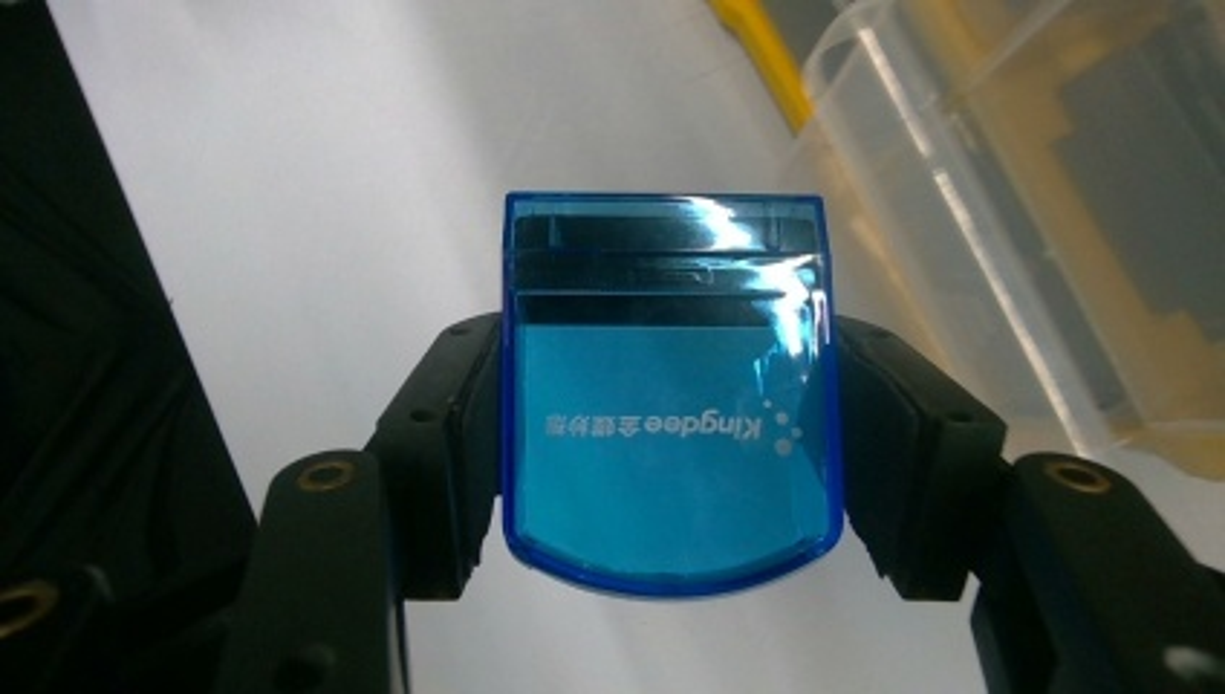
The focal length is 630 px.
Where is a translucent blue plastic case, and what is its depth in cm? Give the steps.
Position in the image: (674, 467)
Opposite edges: (673, 198), (673, 594)
Span in pixels = 594 - 198 = 396 px
Actual span ≈ 5.1 cm
Depth = focal length · actual span / span in pixels = 630 · 5.1 / 396 = 8.1 cm
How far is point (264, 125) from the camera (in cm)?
30.8
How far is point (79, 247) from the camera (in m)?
0.355
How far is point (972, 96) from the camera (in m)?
0.195
